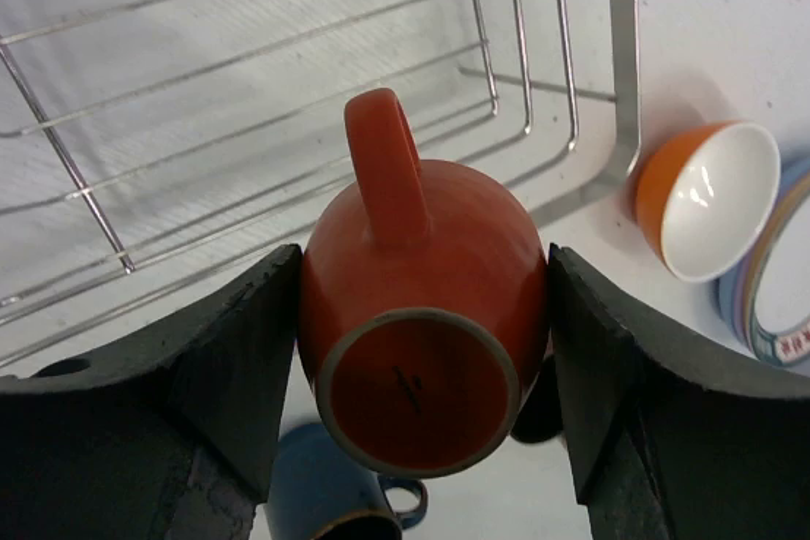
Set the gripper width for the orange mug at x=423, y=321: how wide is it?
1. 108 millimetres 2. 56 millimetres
2.
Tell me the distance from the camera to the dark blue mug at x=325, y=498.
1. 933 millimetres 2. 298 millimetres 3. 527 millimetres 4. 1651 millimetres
2.
